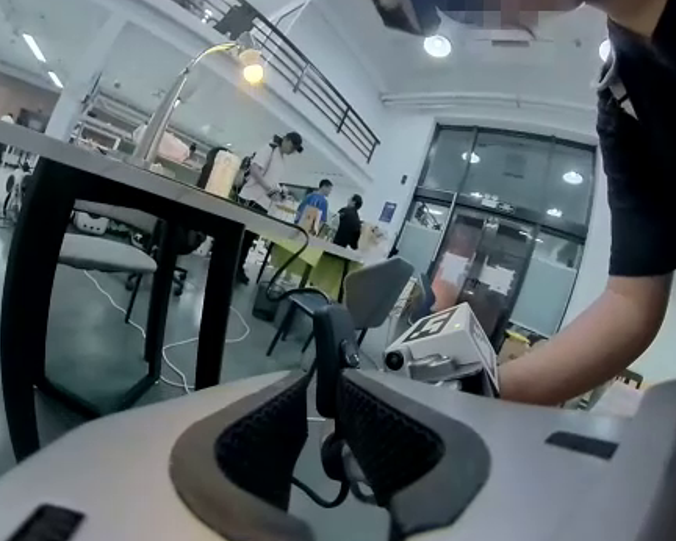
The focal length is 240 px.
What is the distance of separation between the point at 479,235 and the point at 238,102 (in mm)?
4735

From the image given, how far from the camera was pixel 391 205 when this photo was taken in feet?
15.86

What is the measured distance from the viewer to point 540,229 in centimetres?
344.0

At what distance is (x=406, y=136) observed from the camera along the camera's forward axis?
15.735ft

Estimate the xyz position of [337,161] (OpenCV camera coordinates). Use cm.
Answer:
(-0.2, -217.8, 442.2)

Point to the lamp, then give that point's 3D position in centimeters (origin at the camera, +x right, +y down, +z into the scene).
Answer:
[248,66], at (-21.8, -50.3, 43.7)

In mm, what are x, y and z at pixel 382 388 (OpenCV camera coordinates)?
(19, 49, 92)

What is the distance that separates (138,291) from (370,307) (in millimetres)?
1535

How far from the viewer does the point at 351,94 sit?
13.773ft

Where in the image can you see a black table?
[36, 310]

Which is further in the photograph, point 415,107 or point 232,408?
point 415,107

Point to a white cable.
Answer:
(183, 341)

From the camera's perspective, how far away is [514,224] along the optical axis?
3.70m

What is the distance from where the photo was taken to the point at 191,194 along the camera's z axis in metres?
0.18

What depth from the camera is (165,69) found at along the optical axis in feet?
7.29

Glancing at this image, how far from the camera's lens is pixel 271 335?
5.461ft

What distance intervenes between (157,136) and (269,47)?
408.7 cm

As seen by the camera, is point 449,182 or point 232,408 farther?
point 449,182

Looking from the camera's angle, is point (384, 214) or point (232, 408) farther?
point (384, 214)

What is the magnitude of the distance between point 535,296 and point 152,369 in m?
4.87
